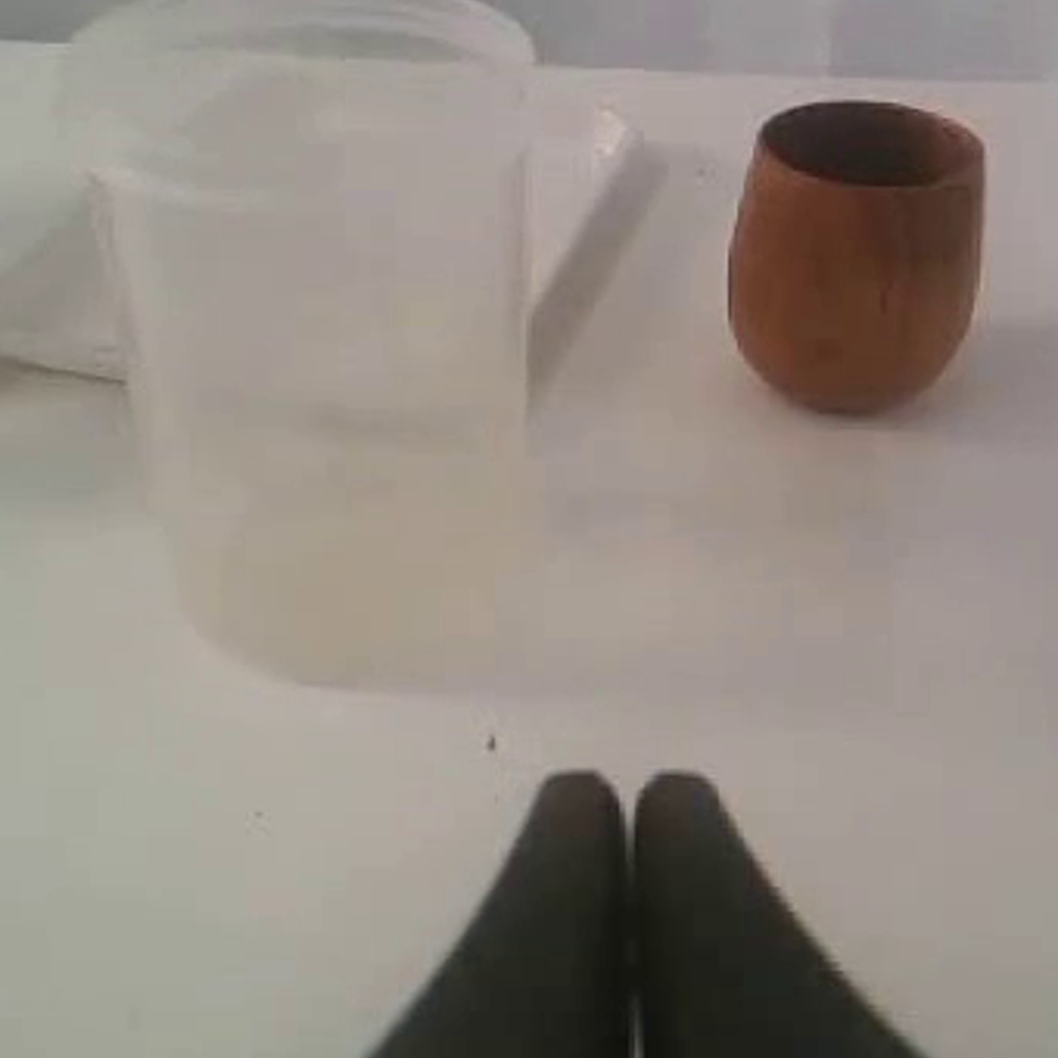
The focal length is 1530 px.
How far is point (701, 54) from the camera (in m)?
0.760
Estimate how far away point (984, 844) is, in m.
0.335
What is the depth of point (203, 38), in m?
0.346
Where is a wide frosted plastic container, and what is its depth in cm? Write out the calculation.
Pixel: (300, 150)
Endpoints: (125, 327), (524, 332)
Size in the image = √((524 - 125)² + (332 - 327)²) = 399 px
Real size ≈ 8.8 cm
Distance = focal length × real size / size in the image = 1530 × 8.8 / 399 = 33.7 cm
